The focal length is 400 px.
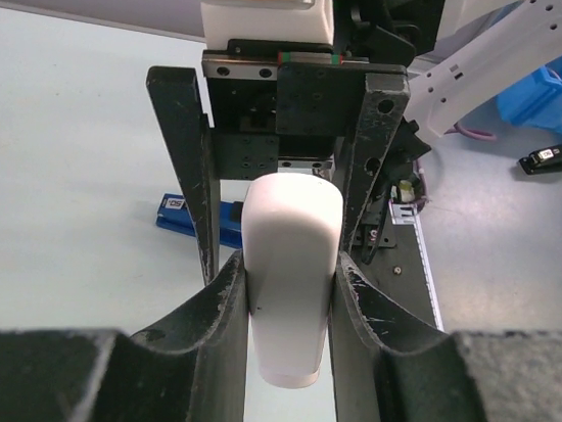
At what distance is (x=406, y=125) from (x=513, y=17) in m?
0.14

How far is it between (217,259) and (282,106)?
0.09 m

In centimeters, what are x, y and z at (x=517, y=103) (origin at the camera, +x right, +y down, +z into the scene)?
(42.3, -19.2, 69.4)

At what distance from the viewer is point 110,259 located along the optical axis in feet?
1.43

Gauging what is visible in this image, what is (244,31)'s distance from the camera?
17.2cm

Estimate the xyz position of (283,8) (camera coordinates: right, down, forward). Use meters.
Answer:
(0.001, -0.079, 0.157)

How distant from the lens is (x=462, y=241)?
22.25 inches

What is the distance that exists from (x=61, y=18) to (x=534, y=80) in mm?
749

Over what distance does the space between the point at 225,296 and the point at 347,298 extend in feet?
0.11

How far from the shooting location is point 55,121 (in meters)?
0.50

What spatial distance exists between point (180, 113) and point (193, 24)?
53.3 cm

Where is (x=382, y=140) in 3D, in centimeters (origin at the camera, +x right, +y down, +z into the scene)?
(5.1, -3.5, 19.7)

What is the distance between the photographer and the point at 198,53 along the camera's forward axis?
24.34 inches

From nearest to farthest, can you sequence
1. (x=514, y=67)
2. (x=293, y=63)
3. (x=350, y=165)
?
(x=293, y=63) < (x=350, y=165) < (x=514, y=67)

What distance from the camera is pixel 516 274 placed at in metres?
0.56

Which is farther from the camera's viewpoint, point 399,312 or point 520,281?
point 520,281

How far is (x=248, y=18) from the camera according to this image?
0.545 feet

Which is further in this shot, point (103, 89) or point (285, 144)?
point (103, 89)

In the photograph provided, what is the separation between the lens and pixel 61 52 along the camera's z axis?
0.55 m

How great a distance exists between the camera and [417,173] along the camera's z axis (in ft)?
1.99

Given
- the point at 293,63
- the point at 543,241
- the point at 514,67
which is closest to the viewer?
the point at 293,63

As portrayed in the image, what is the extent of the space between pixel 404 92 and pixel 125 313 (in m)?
0.35

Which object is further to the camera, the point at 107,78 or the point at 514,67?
the point at 107,78
